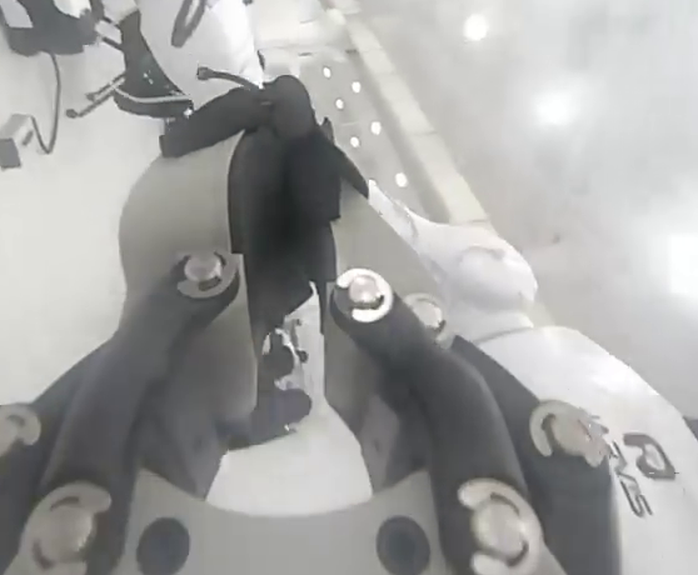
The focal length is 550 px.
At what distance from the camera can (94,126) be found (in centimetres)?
313.8

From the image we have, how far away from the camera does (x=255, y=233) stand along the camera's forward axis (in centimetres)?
11.5

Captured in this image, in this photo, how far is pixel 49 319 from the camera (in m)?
2.524

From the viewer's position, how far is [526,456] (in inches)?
3.21

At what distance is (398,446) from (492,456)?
0.052 feet

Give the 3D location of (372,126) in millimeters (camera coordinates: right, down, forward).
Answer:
(292, -2205, 7200)

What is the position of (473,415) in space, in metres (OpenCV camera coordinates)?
(0.016, 0.015, 0.082)

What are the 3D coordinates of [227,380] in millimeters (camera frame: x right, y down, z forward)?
(-21, 14, 98)

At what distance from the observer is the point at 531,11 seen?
573.7cm

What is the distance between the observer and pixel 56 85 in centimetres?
247.2

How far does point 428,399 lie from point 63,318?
2945 millimetres

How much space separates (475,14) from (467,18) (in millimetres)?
141

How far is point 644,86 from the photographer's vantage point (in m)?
5.184

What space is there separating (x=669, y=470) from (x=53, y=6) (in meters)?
2.333

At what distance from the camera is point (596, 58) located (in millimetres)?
5428

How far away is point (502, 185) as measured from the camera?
7204 mm

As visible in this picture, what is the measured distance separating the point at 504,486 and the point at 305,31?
25.033 feet
